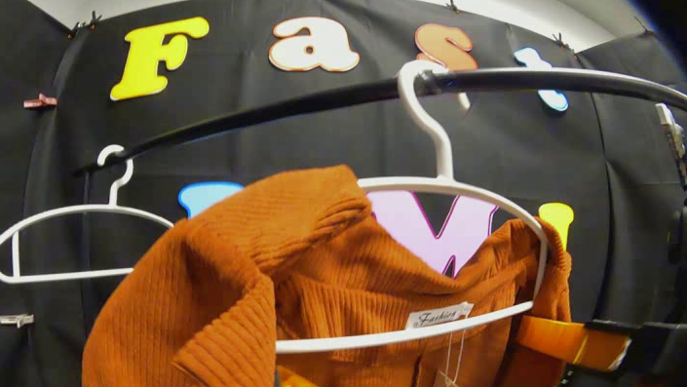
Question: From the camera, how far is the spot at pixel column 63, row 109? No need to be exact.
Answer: Roughly 25 inches.

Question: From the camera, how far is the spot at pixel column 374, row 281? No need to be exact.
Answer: Roughly 7 inches.

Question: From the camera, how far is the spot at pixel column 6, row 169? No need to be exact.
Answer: Roughly 18 inches.

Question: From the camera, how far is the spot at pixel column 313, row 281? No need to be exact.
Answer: Roughly 7 inches.

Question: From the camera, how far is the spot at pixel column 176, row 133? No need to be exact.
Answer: Roughly 11 inches.

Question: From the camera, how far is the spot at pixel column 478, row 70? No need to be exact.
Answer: Roughly 7 inches.

